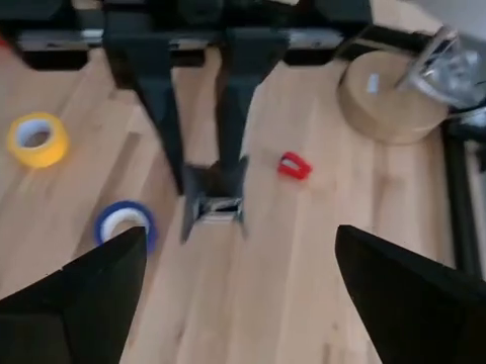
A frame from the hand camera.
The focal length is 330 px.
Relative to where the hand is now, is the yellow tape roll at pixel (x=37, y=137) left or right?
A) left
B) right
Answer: A) left
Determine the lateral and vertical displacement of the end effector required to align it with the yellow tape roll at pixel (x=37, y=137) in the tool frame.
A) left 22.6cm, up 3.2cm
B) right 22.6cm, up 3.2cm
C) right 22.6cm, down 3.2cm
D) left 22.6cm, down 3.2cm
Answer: D) left 22.6cm, down 3.2cm
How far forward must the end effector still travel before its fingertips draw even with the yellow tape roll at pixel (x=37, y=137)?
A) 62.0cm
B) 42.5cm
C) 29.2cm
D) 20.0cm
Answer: C) 29.2cm
